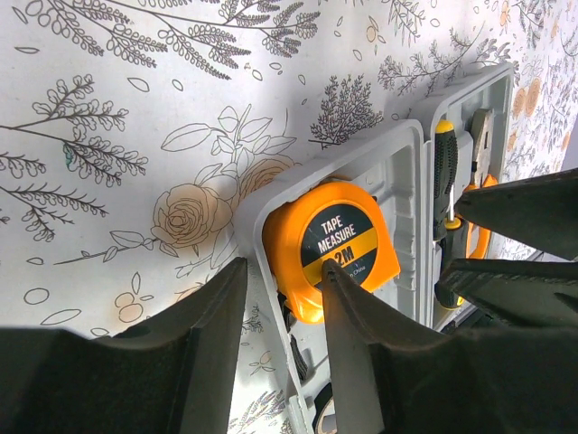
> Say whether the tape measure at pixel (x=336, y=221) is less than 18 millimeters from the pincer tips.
no
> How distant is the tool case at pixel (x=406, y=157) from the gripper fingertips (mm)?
99 millimeters
